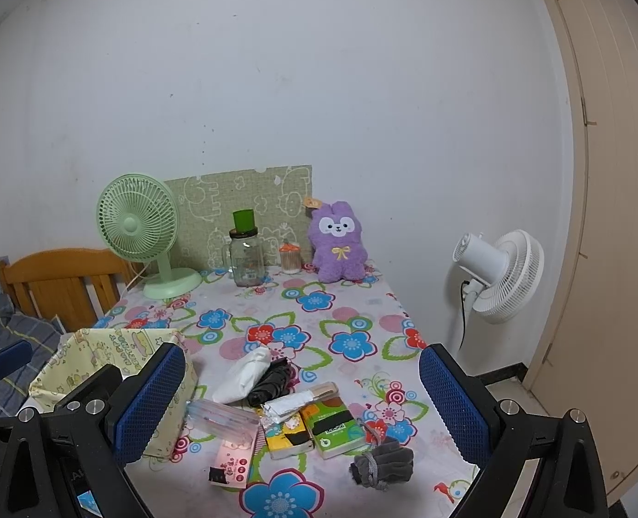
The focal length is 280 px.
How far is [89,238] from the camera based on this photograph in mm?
739

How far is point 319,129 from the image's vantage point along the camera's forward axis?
714 mm

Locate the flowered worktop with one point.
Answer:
(350, 309)

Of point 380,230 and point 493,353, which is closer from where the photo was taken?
point 380,230

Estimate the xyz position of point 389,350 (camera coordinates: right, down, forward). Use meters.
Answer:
(0.116, 0.149, 0.439)

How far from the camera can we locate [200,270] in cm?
82.2

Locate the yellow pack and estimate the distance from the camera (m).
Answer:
(286, 435), 0.266 m

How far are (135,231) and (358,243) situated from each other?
0.541m

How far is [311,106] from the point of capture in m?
0.690

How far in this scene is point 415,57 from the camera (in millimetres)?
647

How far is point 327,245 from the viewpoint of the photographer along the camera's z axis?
700mm

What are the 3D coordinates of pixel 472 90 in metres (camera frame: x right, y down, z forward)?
(0.495, -0.533, 0.684)

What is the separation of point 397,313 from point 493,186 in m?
0.606

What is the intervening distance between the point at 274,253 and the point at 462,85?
2.617ft

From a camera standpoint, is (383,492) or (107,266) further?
(107,266)

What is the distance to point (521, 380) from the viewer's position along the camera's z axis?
1.098 metres

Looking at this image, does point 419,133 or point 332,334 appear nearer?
point 332,334

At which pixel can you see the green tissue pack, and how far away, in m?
(335, 423), 0.282 m

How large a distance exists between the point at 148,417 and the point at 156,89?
2.890 feet

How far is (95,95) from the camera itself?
58.2cm
